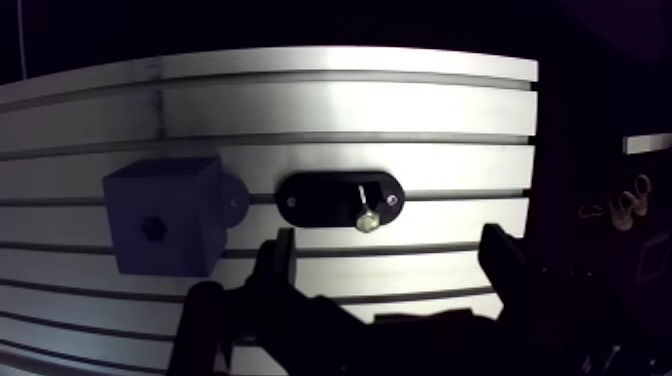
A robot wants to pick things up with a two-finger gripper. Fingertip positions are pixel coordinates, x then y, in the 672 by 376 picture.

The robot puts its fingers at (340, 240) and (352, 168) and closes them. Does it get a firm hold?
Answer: Yes

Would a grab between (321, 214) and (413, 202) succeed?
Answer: Yes

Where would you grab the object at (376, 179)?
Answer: [[346, 242], [350, 168]]

